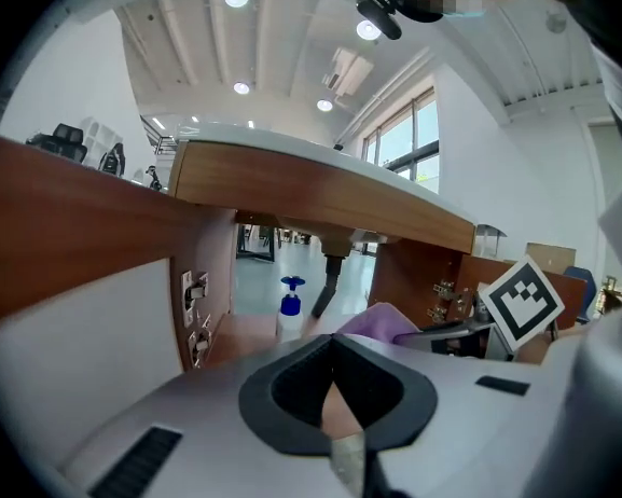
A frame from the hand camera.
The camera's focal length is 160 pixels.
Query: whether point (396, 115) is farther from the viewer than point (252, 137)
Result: Yes
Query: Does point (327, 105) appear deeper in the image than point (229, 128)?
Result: Yes
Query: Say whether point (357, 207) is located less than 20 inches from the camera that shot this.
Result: Yes
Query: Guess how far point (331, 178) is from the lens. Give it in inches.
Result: Around 7.4 inches
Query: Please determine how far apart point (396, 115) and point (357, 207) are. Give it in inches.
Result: Around 221.2 inches
